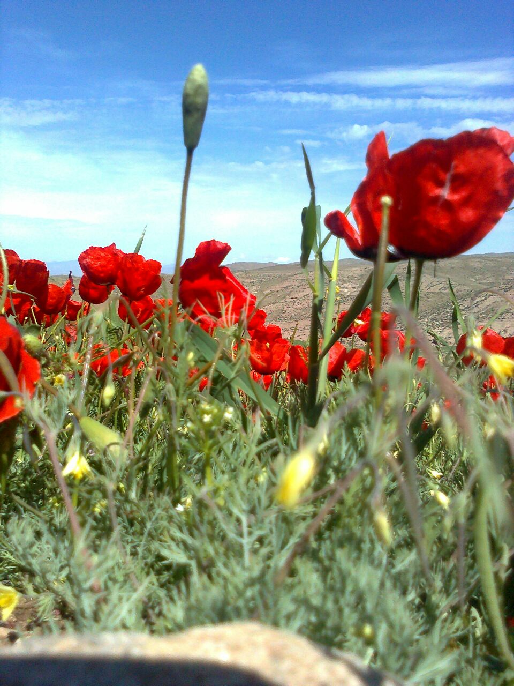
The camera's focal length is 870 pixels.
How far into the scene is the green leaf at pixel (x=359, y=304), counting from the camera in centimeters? The image puts the green leaf at pixel (x=359, y=304) at a depth of 38.2 centimetres.
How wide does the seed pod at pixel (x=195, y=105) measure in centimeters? The width of the seed pod at pixel (x=195, y=105) is 0.9 centimetres.
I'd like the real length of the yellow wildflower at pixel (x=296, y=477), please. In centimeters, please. The real-world length of the yellow wildflower at pixel (x=296, y=477) comes to approximately 1.7 centimetres.
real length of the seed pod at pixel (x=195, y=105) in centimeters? From one end to the other, the seed pod at pixel (x=195, y=105) is roughly 3.3 centimetres.
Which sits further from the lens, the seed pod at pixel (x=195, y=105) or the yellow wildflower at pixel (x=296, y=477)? Comparing how far the yellow wildflower at pixel (x=296, y=477) and the seed pod at pixel (x=195, y=105) are from the camera, the farther is the seed pod.
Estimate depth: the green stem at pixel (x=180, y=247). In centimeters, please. Measured from the camera, the green stem at pixel (x=180, y=247) is 35.0 centimetres away.
